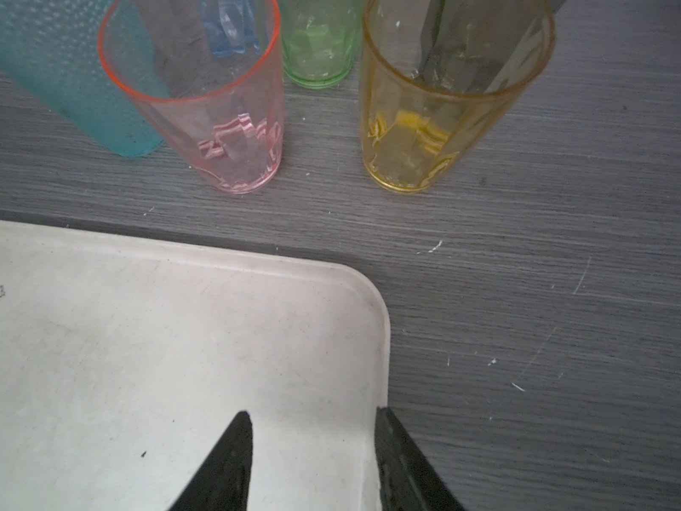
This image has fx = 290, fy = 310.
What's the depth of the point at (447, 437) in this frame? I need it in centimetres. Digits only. 16.2
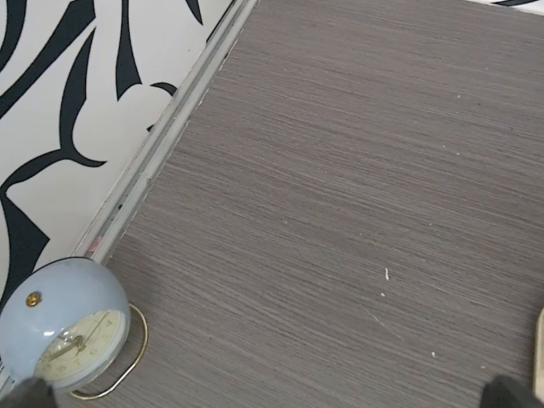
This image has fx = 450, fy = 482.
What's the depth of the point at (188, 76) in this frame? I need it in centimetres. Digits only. 55.8
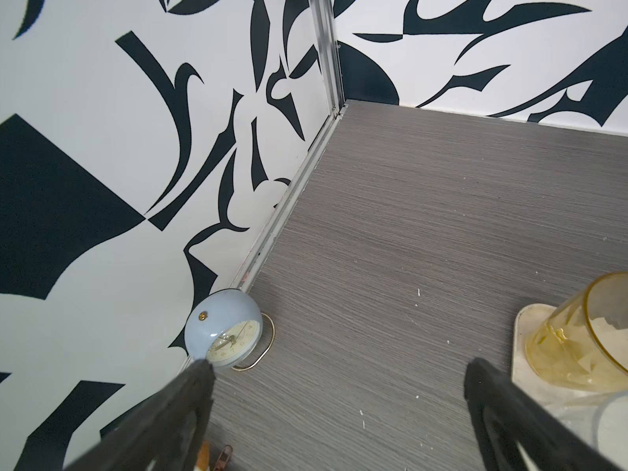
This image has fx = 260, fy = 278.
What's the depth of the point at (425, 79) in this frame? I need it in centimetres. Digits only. 50.3
